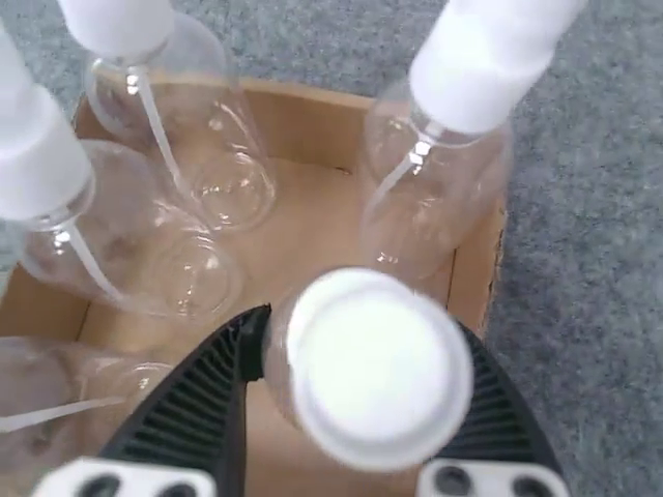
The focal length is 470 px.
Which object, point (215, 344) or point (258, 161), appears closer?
point (215, 344)

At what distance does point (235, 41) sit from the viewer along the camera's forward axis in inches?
9.76

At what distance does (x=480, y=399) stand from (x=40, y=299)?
0.509ft

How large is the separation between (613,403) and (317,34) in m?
0.222

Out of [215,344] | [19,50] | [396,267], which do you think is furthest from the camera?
[19,50]

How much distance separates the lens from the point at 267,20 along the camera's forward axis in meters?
0.253

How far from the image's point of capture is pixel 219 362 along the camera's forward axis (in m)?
0.104

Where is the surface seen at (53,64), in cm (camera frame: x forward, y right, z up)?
(25.0, -15.4, 9.9)

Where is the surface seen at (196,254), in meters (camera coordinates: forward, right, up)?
(0.201, -0.062, -0.002)

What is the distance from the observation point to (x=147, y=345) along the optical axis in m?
0.193

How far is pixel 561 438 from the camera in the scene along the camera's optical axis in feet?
0.598

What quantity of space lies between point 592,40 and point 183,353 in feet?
0.796

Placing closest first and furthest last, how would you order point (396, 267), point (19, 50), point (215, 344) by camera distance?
point (215, 344) → point (396, 267) → point (19, 50)

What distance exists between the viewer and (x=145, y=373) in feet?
0.614

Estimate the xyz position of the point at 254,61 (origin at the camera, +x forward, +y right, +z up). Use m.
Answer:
(0.243, -0.045, 0.097)

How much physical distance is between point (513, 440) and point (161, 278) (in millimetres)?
156

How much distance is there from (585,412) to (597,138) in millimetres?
122

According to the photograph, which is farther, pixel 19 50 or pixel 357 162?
pixel 19 50

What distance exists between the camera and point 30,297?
0.534 feet

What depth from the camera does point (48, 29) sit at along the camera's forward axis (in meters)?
0.258

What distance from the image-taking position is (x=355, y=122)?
0.177 meters
